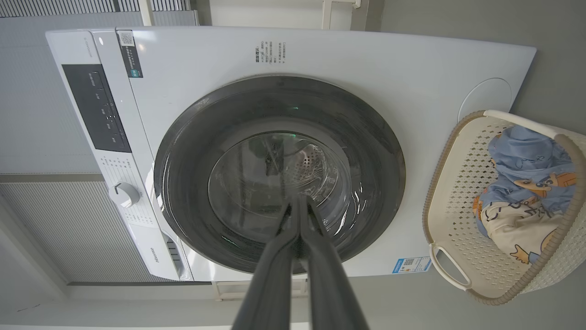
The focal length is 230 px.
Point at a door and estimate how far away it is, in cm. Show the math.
Pixel: (182, 183)
Endpoints: (155, 188), (402, 154)
Apparent span = sqrt((402 - 155)^2 + (188 - 154)^2) = 249 px
True span: about 43.3 cm
Distance from the camera = focal length * true span / apparent span = 230 * 43.3 / 249 = 40.0 cm
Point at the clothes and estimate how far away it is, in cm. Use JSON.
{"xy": [521, 156], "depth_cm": 30.6}
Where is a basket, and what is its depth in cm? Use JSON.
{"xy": [451, 183], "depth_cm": 45.2}
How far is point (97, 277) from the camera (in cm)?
201.3
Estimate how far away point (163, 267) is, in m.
0.57
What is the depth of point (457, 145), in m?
0.42
